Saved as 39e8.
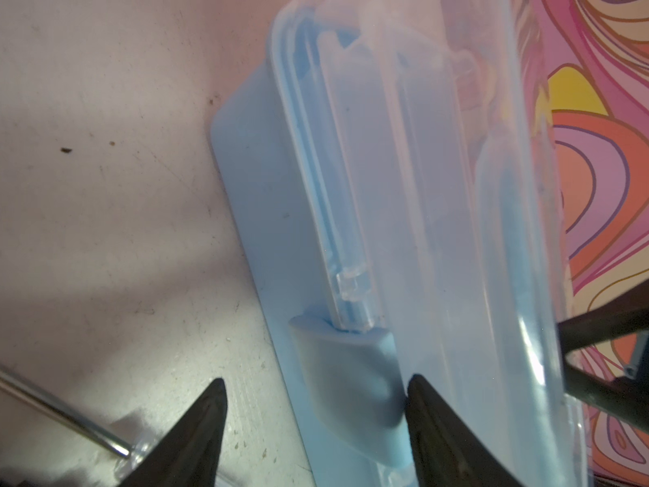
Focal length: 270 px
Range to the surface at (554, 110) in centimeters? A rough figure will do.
46
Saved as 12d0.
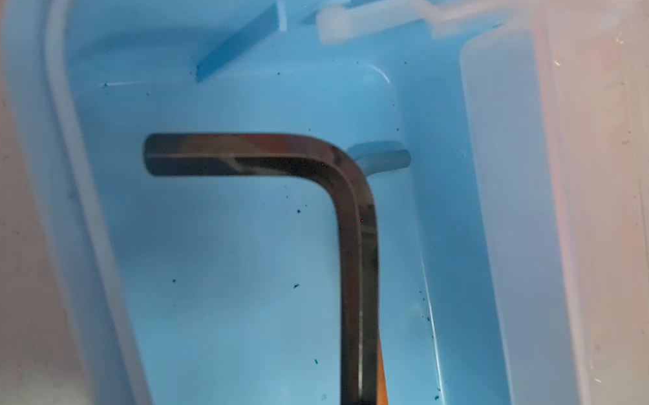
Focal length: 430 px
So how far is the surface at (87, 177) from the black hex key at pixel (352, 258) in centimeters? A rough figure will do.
5
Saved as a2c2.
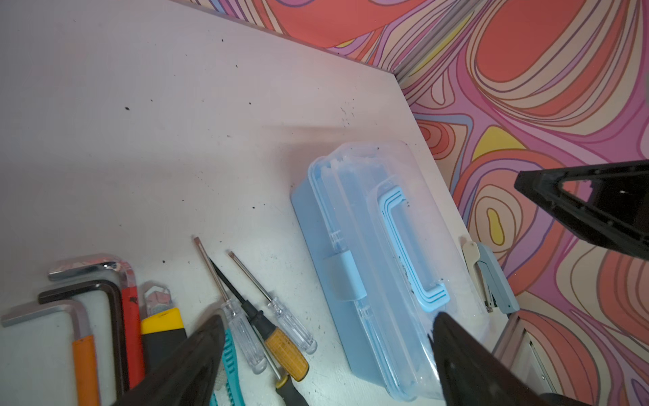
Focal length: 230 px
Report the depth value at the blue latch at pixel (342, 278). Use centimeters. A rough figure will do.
25
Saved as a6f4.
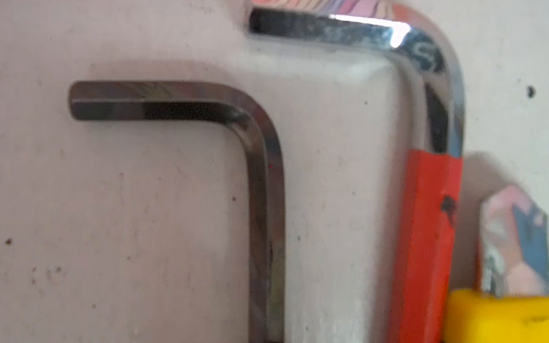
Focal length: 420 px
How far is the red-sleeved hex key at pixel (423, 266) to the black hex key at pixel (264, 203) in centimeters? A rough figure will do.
4
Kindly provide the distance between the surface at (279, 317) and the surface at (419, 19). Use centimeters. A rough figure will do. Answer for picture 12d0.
11
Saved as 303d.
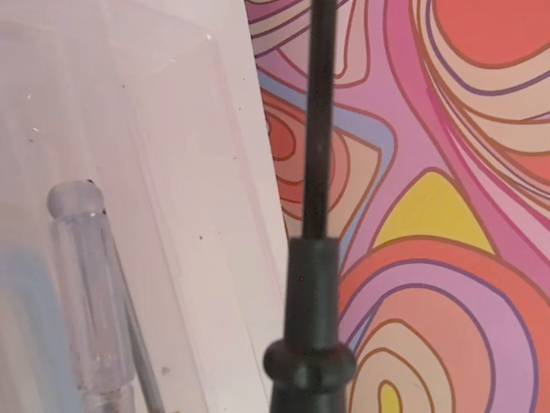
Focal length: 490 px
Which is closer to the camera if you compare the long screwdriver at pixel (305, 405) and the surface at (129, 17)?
long screwdriver at pixel (305, 405)
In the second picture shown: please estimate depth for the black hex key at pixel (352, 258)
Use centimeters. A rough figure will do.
9
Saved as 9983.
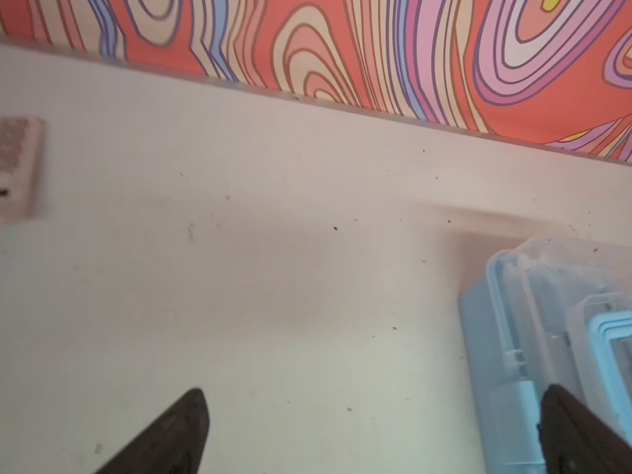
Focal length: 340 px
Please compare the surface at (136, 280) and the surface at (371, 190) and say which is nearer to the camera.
surface at (136, 280)
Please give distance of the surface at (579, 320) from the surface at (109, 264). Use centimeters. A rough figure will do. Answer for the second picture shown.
11
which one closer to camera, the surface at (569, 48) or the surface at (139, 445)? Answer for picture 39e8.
surface at (139, 445)
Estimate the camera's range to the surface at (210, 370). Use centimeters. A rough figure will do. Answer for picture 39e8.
13
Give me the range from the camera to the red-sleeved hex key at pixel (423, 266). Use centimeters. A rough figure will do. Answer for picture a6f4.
9
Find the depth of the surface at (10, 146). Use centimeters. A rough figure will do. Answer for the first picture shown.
9
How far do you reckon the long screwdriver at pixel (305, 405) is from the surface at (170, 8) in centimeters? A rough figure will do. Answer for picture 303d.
40
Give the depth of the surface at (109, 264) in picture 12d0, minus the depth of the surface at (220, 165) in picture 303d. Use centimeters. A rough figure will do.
-36
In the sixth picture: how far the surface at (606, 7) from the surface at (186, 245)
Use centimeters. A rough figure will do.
59
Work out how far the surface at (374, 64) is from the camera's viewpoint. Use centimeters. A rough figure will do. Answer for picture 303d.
53
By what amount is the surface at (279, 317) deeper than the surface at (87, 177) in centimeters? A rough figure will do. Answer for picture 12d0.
10
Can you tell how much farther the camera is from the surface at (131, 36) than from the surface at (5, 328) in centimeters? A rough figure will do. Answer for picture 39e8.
3
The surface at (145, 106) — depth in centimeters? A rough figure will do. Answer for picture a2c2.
27
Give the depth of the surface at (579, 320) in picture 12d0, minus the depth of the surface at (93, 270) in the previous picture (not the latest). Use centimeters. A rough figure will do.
-4
